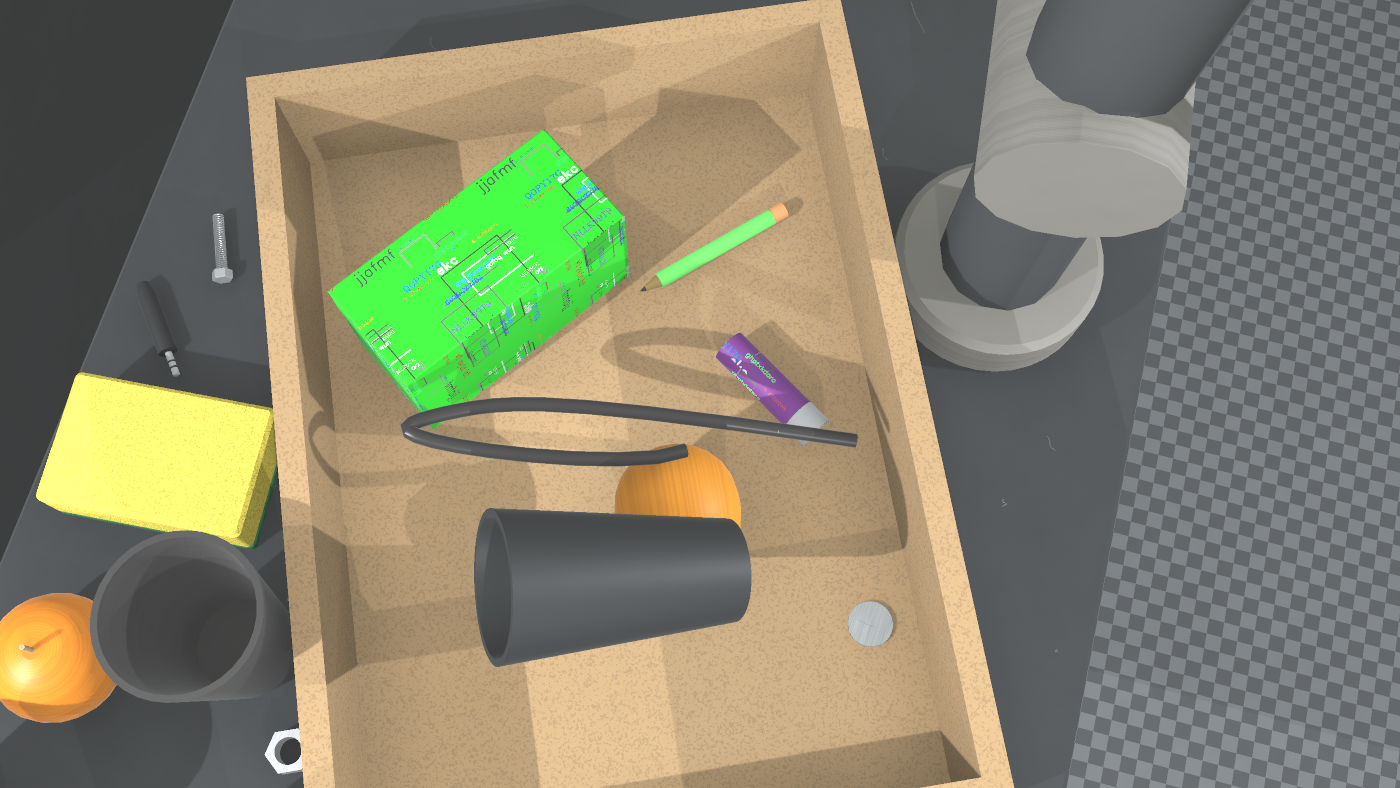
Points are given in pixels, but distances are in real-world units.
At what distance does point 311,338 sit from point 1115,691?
0.909m

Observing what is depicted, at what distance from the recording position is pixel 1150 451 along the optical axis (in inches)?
55.69

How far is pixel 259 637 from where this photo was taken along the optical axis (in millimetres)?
610

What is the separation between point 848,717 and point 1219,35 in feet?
1.195

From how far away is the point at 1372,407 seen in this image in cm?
143.1

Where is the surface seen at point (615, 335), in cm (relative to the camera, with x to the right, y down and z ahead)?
(-4.4, -3.1, 75.5)

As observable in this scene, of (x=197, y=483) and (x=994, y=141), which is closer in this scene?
(x=994, y=141)

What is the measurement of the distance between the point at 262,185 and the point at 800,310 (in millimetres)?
277

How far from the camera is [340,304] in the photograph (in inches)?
26.64

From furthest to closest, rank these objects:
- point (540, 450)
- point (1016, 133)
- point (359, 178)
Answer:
1. point (359, 178)
2. point (540, 450)
3. point (1016, 133)

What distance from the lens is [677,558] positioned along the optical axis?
61.3 cm

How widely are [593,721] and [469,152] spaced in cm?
31.1

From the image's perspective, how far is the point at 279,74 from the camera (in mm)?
717

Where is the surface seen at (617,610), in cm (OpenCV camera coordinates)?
(-3.4, 9.0, 60.0)

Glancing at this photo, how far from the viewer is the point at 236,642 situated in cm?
70.5

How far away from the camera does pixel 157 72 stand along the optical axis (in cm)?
136.3

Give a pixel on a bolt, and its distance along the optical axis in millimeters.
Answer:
(220, 252), 762 millimeters

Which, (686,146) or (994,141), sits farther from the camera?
(686,146)
